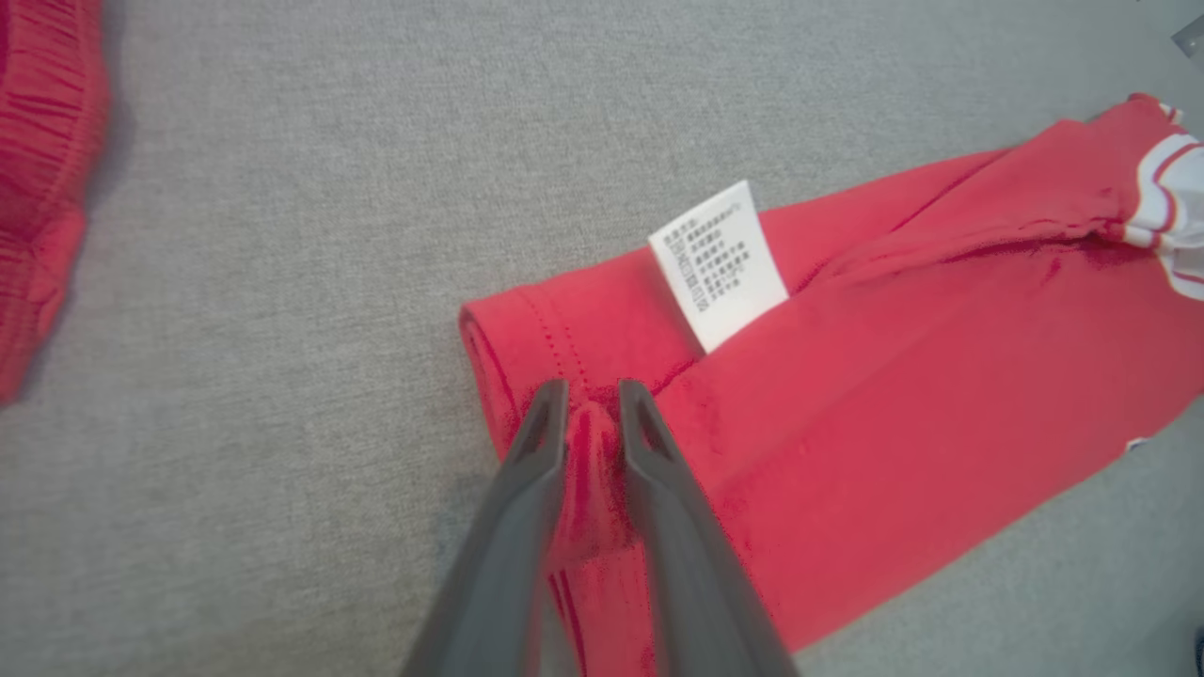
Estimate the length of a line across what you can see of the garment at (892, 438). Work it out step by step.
Actual size: about 11.9 cm
Endpoints: (818, 199), (934, 571)
Apparent size = sqrt((934 - 818)^2 + (571 - 199)^2) = 390 px
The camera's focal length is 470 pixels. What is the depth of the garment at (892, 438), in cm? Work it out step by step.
Depth = focal length * actual size / apparent size = 470 * 11.9 / 390 = 14.3 cm
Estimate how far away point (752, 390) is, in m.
0.118
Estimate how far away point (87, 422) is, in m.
0.098
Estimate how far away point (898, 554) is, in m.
0.133
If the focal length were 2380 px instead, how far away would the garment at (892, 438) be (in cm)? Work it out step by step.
Depth = focal length * actual size / apparent size = 2380 * 11.9 / 390 = 72.6 cm
